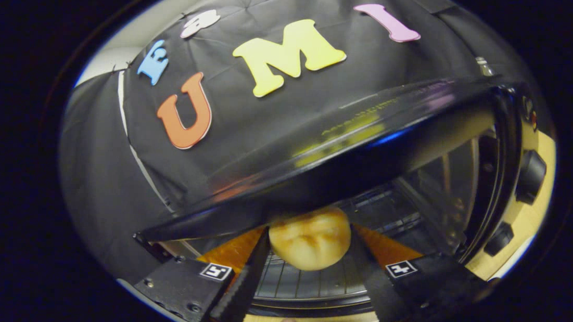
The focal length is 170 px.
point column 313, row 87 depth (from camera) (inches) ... 19.4
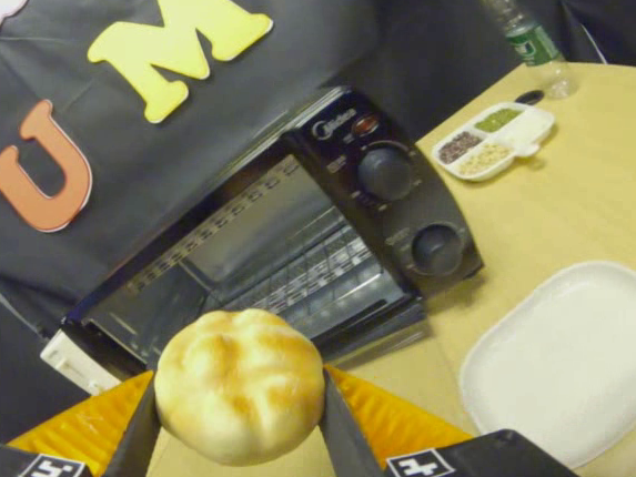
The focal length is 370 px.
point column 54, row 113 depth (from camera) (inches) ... 24.6
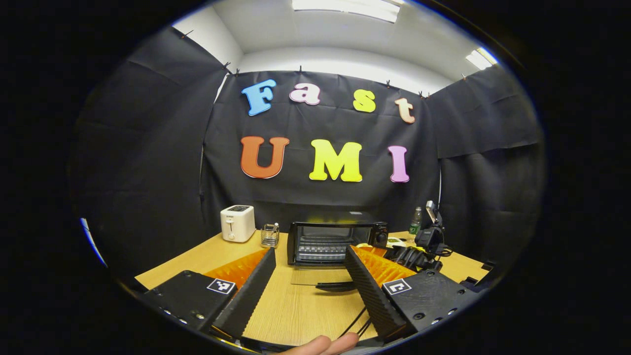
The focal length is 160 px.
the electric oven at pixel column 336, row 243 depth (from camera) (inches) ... 23.0
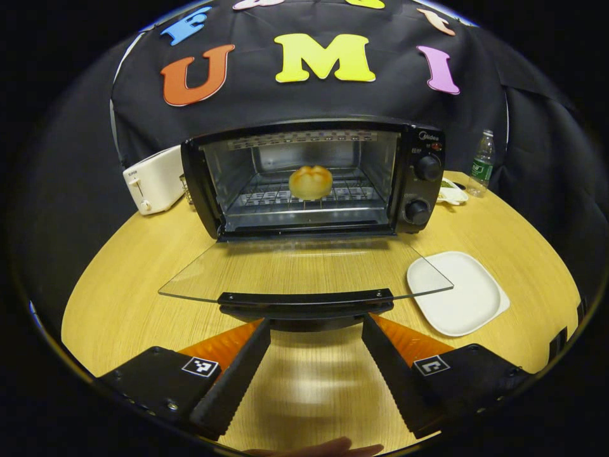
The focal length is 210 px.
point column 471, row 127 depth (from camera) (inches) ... 19.2
